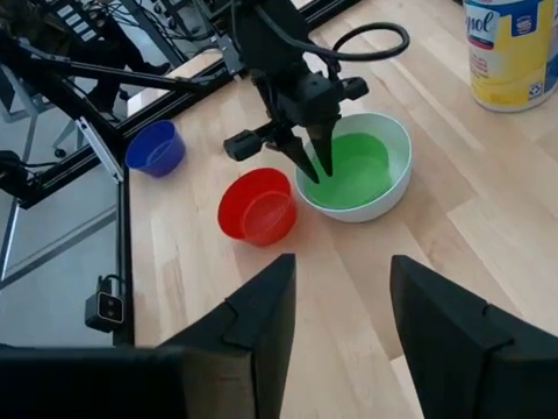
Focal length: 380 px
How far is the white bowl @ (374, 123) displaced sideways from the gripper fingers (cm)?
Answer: 7.5 cm to the right
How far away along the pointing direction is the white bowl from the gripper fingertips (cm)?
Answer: 43.7 cm
